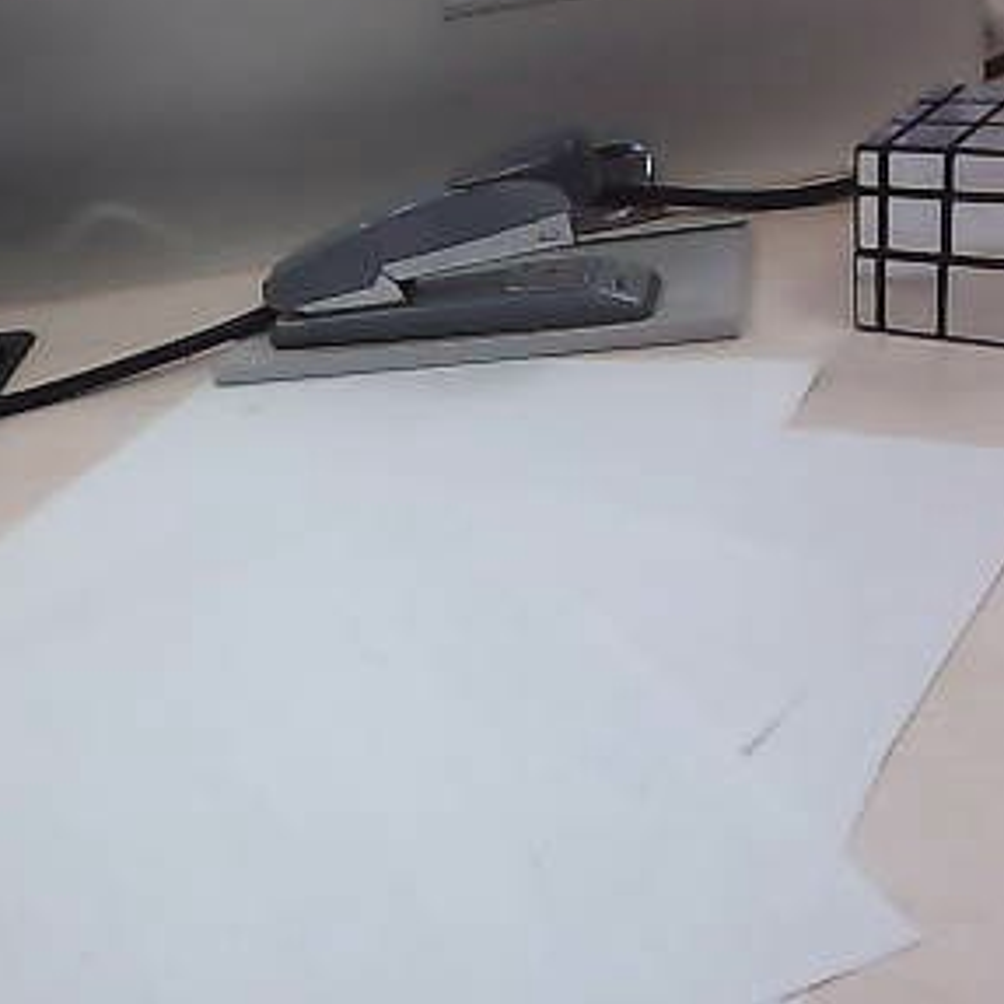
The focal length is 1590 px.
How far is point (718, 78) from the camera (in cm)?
58.7
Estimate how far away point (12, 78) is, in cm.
63.0
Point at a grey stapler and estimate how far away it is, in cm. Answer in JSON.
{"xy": [495, 253], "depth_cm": 52.9}
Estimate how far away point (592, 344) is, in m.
0.517
